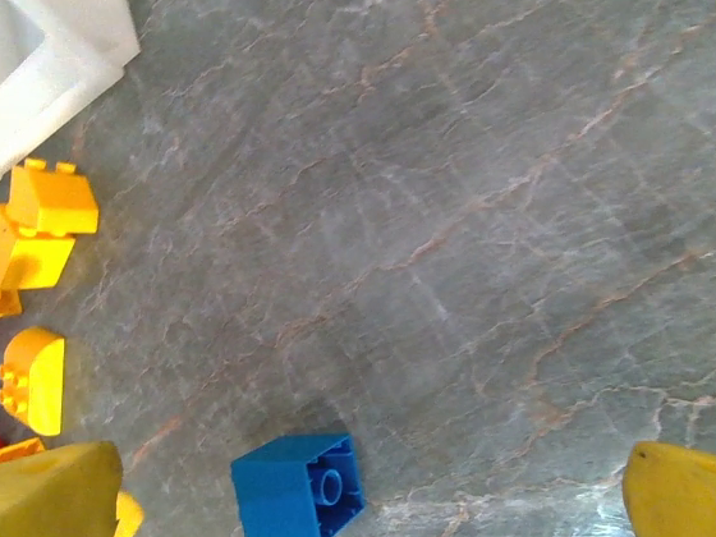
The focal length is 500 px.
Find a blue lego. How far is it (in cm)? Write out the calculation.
Location: (297, 483)
Endpoints: (238, 504), (358, 480)
Span in pixels = √((358 − 238)² + (504 − 480)²) = 122 px
True span ≈ 4.8 cm
Distance = focal length × true span / span in pixels = 500 × 4.8 / 122 = 19.7 cm
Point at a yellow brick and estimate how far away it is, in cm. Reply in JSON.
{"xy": [53, 202], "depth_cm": 25.9}
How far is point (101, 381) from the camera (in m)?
0.290
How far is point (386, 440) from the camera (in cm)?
19.7
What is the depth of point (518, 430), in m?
0.171
